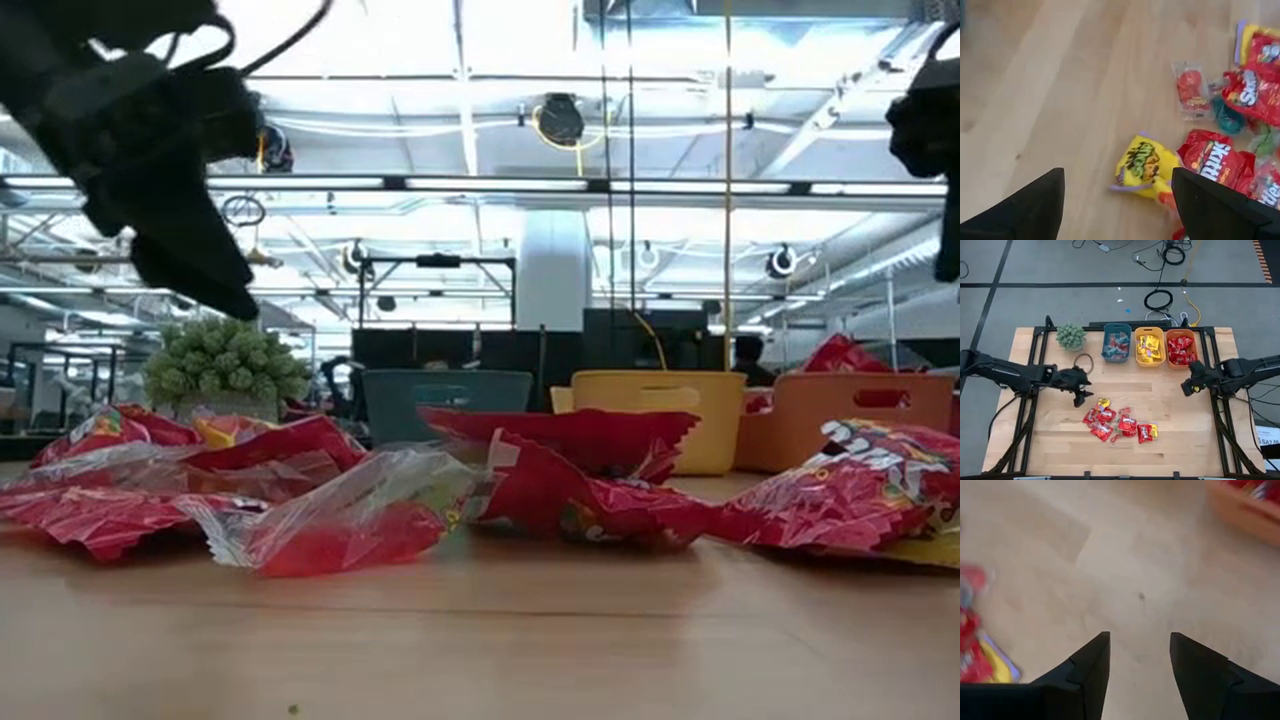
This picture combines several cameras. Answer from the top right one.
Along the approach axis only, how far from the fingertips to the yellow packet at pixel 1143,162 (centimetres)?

8

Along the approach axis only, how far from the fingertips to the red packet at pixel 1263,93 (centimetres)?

15

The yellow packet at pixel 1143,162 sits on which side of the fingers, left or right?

right

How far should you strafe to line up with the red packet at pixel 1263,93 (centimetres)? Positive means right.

+15

